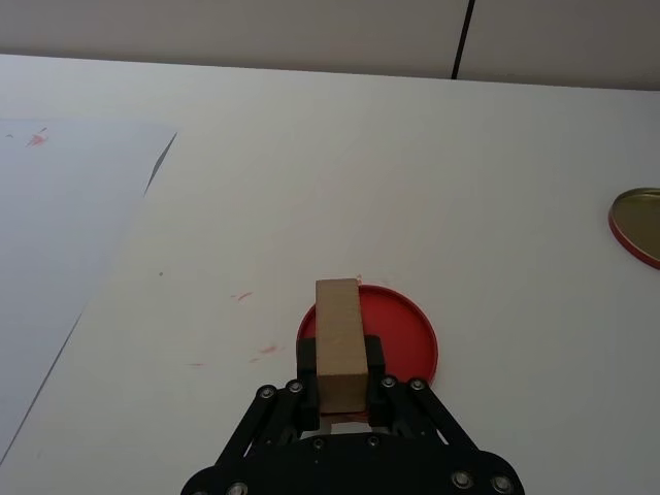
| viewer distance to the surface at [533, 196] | 30.7 cm |
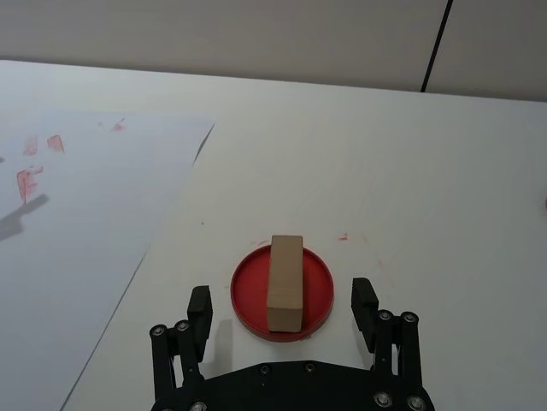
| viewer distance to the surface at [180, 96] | 37.7 cm |
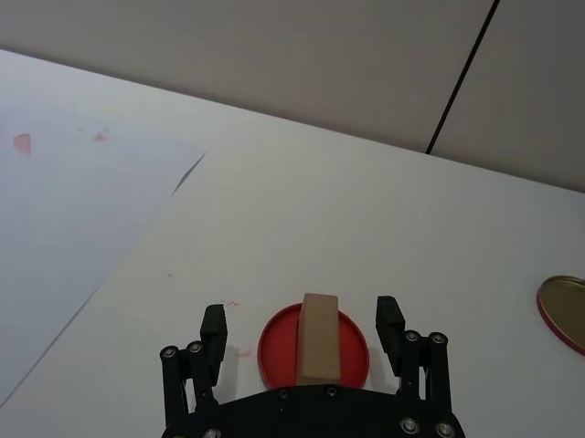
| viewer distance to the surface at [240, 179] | 31.6 cm |
